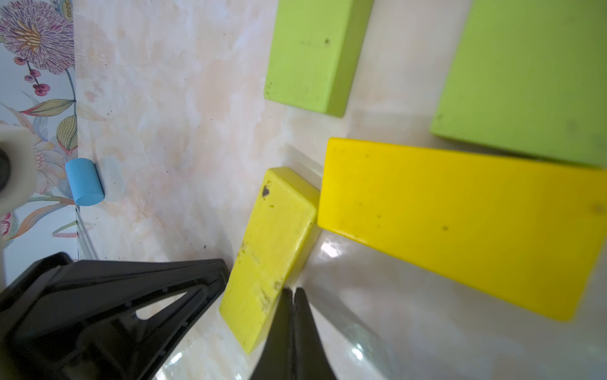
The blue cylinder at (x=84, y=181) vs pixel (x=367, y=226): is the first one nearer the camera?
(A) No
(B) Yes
A
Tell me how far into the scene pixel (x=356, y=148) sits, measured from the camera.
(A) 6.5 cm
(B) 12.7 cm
A
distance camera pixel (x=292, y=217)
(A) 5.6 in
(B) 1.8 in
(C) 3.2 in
C
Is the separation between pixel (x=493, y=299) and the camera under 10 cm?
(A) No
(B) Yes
B
